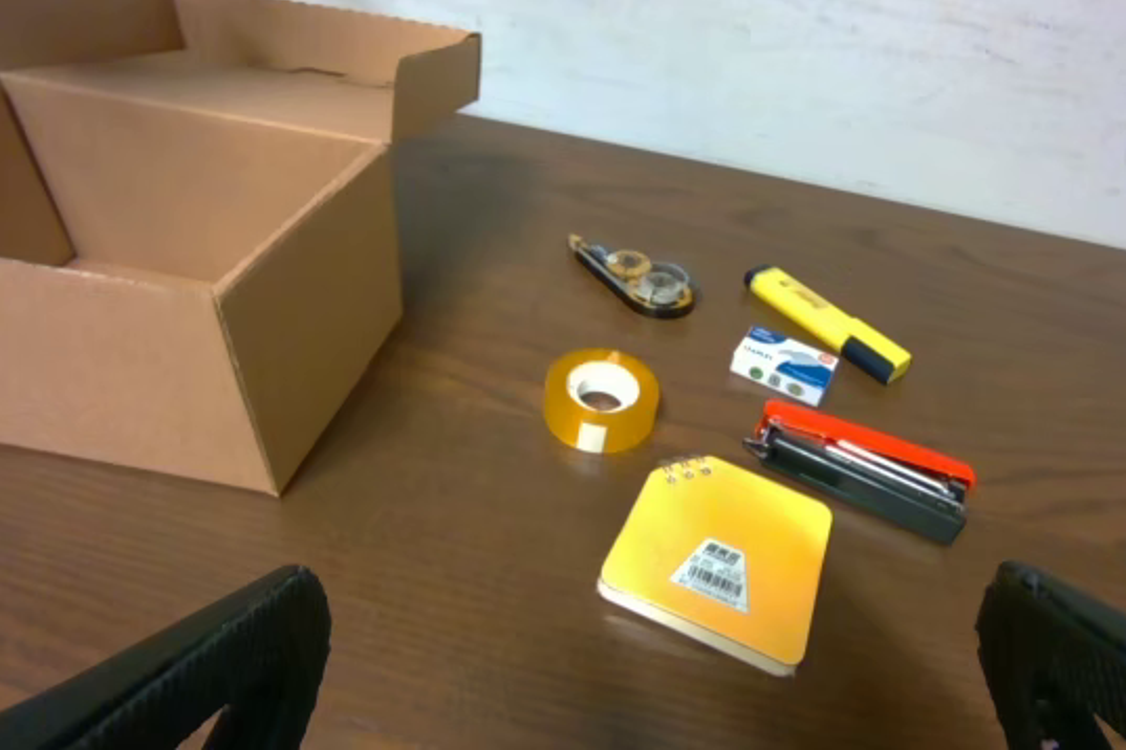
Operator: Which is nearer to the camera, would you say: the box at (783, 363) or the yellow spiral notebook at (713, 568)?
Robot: The yellow spiral notebook.
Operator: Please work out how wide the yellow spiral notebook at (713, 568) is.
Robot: 3.1 inches.
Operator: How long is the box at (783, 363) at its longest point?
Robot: 2.0 inches.
